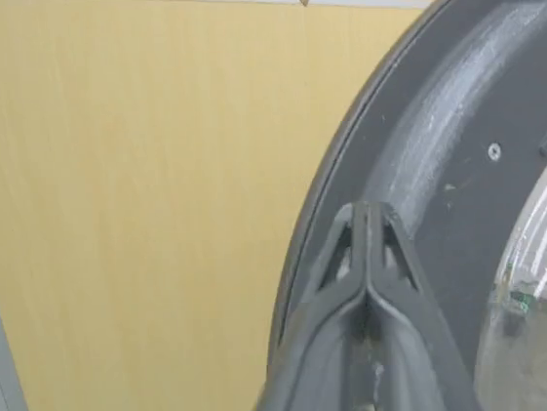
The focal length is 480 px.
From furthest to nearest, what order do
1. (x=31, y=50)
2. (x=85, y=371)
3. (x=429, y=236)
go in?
(x=85, y=371) → (x=31, y=50) → (x=429, y=236)

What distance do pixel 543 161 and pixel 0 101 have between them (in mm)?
590

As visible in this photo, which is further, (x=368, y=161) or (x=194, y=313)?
(x=194, y=313)

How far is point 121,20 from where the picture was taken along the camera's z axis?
0.656 metres

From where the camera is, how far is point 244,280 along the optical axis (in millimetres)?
829

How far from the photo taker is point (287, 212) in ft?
2.798

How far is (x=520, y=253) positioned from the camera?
0.199 meters

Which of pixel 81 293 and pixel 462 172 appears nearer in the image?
pixel 462 172

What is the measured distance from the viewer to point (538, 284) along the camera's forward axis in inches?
7.76

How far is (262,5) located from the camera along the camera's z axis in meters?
0.763

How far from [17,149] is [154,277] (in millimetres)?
245

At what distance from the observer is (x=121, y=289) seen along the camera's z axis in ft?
2.358

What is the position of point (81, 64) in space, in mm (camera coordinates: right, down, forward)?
(-232, -173, 639)

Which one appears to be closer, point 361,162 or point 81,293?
point 361,162

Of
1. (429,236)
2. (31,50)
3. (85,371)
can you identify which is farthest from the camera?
(85,371)

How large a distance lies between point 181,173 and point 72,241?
0.165 m

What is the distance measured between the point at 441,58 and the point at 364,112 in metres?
0.041

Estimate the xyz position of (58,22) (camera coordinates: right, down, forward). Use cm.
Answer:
(-25.0, -21.6, 61.6)

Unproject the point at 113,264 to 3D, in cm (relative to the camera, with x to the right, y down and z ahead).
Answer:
(-21.1, 8.0, 70.6)

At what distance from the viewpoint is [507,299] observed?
199mm

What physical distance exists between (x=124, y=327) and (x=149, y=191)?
0.636 ft

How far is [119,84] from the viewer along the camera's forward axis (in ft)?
2.190

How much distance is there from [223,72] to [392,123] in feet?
1.954
